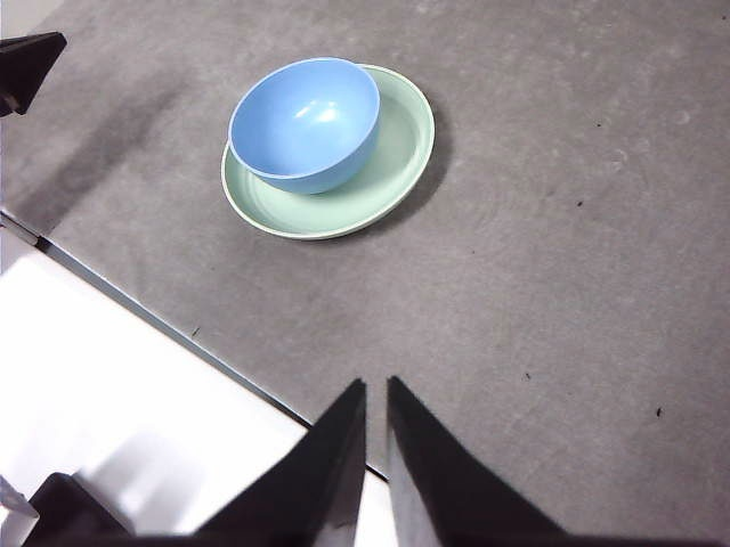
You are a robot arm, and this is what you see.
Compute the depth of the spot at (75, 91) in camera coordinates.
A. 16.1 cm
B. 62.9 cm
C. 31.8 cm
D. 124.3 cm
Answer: B
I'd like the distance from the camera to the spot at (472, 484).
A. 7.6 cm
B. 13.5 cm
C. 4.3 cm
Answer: A
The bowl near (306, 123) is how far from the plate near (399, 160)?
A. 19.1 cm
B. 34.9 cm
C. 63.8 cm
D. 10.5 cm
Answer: D
